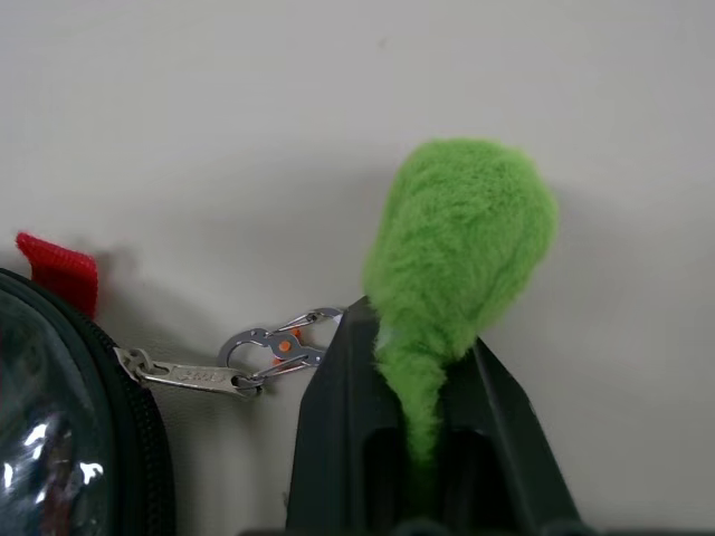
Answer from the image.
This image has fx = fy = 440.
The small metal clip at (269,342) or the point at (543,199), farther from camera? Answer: The small metal clip at (269,342)
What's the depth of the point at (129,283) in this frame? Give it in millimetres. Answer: 130mm
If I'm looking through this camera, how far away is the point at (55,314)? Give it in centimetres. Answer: 9.9cm
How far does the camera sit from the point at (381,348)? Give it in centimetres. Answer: 6.5cm
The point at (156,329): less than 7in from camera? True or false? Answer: True
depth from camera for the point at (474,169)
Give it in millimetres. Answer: 69mm
